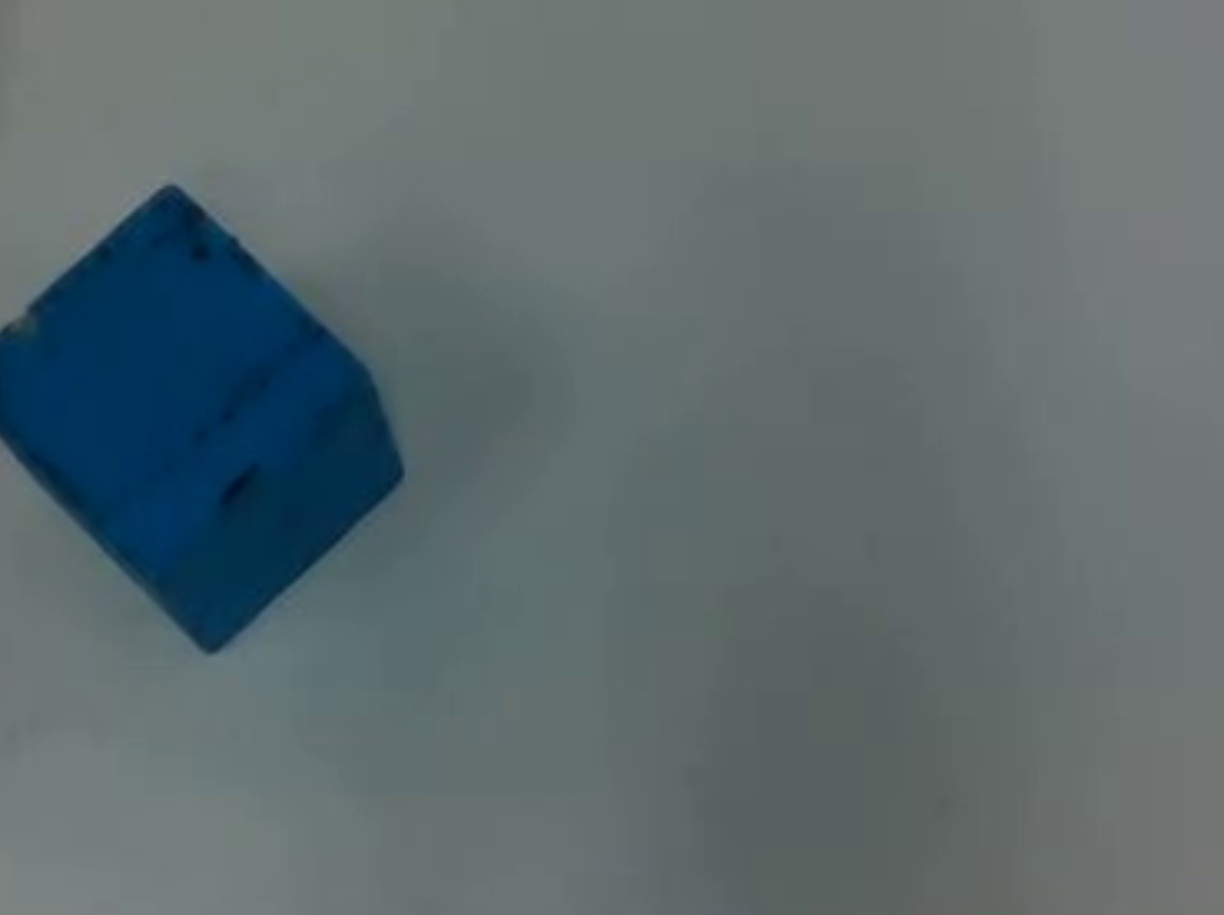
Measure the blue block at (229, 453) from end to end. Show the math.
Actual size ~ 6.4 cm
Edges: (58, 282), (325, 549)
Apparent size = sqrt((325 - 58)**2 + (549 - 282)**2) = 378 px
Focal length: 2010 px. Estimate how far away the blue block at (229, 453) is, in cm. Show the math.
Distance = focal length * actual size / apparent size = 2010 * 6.4 / 378 = 34.0 cm
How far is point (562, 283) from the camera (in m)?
0.376
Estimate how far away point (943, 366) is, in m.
0.368
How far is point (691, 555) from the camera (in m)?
0.362
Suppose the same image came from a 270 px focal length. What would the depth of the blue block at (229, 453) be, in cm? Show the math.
Distance = focal length * actual size / apparent size = 270 * 6.4 / 378 = 4.6 cm
